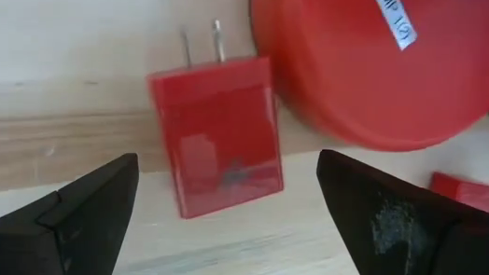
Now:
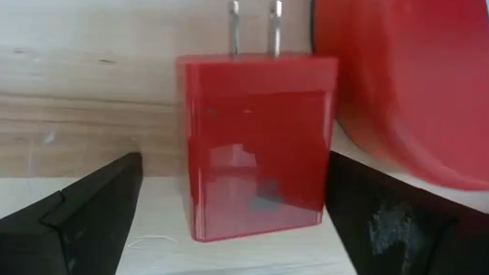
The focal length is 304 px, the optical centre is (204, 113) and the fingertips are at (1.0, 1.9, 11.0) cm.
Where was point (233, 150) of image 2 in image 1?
[200, 141]
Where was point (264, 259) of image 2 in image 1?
[244, 234]
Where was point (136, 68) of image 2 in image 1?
[116, 86]
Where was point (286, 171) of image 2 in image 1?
[246, 152]
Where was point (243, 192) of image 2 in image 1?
[213, 172]
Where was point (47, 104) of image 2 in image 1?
[45, 124]
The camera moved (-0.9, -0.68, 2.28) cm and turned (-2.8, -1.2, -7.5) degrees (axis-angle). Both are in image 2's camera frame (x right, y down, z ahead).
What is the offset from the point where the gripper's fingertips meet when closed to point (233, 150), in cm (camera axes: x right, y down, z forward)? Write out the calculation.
Match in image 1: (200, 141)
Lens distortion: small
Corrected for the turn = (200, 141) rotated by (2.8, 1.2, 7.5) degrees = (204, 126)
Parallax in x = 204 − 233 = -29 px
Pixels from centre = 204 − 204 = 0 px
Depth = (focal length × move right − pixels from centre × move ahead) / parallax = (304 × (-0.9) − 0 × 2.28) / (-29) = (-273.6 − 0) / (-29) = -273.6 / (-29) = 9.4 cm
Right of the camera = (x − centre x) × depth / focal length = (233 − 204) × 9.4 / 304 = 0.9 cm
Down from the camera = (y − centre y) × depth / focal length = (150 − 113) × 9.4 / 304 = 1.1 cm
Offset = (right, down, depth) − fingertips = (0.9, 1.1, 9.4) − (1.0, 1.9, 11.0) = (-0.1, -0.8, -1.6) cm
Between the fingers? maybe
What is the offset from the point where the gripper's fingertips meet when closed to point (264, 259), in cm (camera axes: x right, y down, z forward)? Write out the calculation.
Match in image 1: (244, 234)
Lens distortion: small
Corrected for the turn = (244, 234) rotated by (2.8, 1.2, 7.5) degrees = (235, 222)
Parallax in y = 222 − 259 = -37 px
Pixels from centre = 222 − 113 = 109 px
Depth = (focal length × move down − pixels from centre × move ahead) / parallax = (304 × (-0.68) − 109 × 2.28) / (-37) = (-206.72 − 248.52) / (-37) = -455.24 / (-37) = 12.3 cm
Right of the camera = (x − centre x) × depth / focal length = (264 − 204) × 12.3 / 304 = 2.4 cm
Down from the camera = (y − centre y) × depth / focal length = (259 − 113) × 12.3 / 304 = 5.9 cm
Offset = (right, down, depth) − fingertips = (2.4, 5.9, 12.3) − (1.0, 1.9, 11.0) = (1.4, 4.0, 1.3) cm
Between the fingers? no
